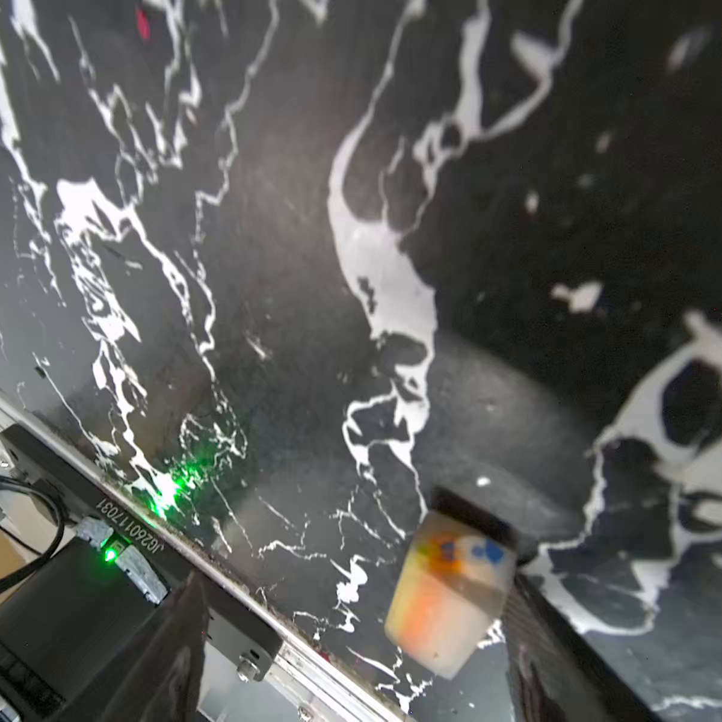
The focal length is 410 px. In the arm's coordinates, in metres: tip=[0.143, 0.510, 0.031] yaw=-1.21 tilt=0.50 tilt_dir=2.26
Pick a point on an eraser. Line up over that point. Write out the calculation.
Eraser: pixel (450, 594)
Going straight down, the gripper lands at: (392, 533)
Gap right in the picture ≈ 0.018 m
Gap up in the picture ≈ 0.009 m (as if seen from straight overhead; perspective puts the point's pixel below the landing spot)
Picture right, in the arm's axes = (cos(yaw), sin(yaw)) = (cos(-1.21), sin(-1.21)) = (0.353, -0.936)
Picture up, in the arm's axes = (-sin(yaw), cos(yaw)) = (0.936, 0.353)
Move = gap right × picture right + gap up × picture up = 0.018 × (0.353, -0.936) + 0.009 × (0.936, 0.353) = (0.015, -0.014) m
Target = tip + move = (0.143, 0.510) + (0.015, -0.014) = (0.158, 0.496) m
Length of the move = √(0.015² + (-0.014)²) = 0.021 m
Lined up to begin with (within 0.02 m)? 0.021 ≥ 0.02, so no
